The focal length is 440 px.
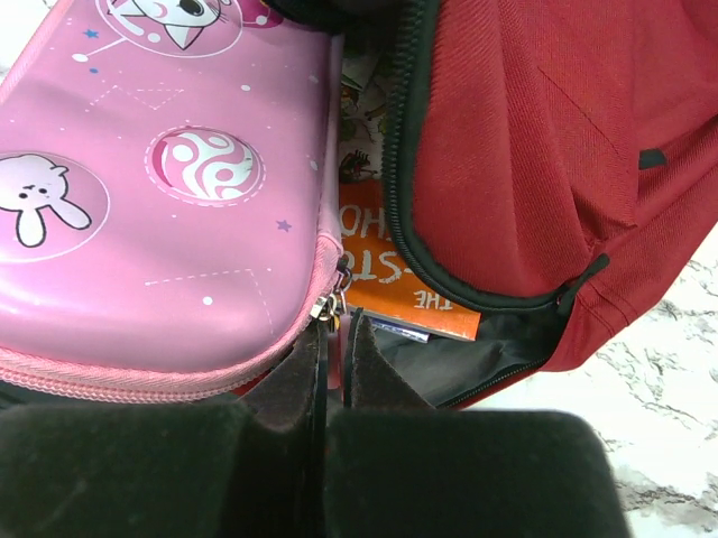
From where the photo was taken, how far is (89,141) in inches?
4.56

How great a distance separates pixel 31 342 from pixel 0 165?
4.5 centimetres

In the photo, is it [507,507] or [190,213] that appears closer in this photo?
[507,507]

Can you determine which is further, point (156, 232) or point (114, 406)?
point (156, 232)

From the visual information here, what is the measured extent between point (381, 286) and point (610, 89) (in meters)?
0.149

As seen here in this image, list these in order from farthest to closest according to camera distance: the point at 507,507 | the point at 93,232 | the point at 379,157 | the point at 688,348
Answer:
the point at 688,348 → the point at 379,157 → the point at 93,232 → the point at 507,507

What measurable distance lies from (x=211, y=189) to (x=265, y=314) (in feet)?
0.126

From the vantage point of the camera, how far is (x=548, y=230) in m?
0.201

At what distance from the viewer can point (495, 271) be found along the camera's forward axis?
0.610ft

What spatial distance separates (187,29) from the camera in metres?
0.148

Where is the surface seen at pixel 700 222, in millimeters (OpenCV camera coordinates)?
(203, -29, 261)

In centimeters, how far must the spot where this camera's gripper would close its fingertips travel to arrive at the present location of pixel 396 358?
11.9

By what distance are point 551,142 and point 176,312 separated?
162mm

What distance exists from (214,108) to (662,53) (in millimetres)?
259

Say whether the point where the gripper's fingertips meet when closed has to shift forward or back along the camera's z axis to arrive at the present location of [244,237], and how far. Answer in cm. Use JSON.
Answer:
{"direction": "back", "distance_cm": 3.2}

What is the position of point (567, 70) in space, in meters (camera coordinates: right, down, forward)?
(0.097, -0.096, 0.207)

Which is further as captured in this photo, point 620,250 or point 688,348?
point 688,348

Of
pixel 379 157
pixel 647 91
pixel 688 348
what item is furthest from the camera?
pixel 688 348

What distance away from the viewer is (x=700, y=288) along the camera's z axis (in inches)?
11.71

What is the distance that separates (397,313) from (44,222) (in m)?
0.144

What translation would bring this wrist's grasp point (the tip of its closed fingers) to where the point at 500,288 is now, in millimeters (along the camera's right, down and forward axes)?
(69, -12, 50)

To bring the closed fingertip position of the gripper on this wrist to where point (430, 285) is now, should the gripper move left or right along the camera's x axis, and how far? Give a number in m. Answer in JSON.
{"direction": "right", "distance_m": 0.033}

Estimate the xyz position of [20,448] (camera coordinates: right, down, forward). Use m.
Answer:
(-0.025, 0.013, 0.032)

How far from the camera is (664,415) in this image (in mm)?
289

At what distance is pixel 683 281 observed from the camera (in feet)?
0.977

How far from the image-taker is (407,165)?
0.129 m

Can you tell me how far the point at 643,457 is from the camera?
286 millimetres
